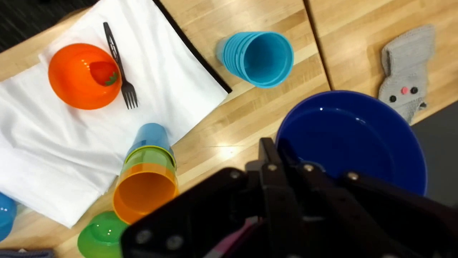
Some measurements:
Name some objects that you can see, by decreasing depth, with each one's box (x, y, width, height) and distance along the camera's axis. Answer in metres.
gray knitted sock: [379, 24, 56, 99]; 0.643 m
green bowl: [77, 211, 51, 47]; 0.617 m
white cloth: [0, 0, 227, 227]; 0.531 m
black plastic fork: [103, 22, 35, 87]; 0.526 m
blue cup: [125, 123, 51, 45]; 0.501 m
orange bowl: [48, 43, 74, 67]; 0.497 m
blue cup: [216, 32, 78, 56]; 0.424 m
green cup: [121, 146, 55, 28]; 0.406 m
orange cup: [113, 163, 66, 61]; 0.402 m
blue bowl: [276, 91, 151, 104]; 0.209 m

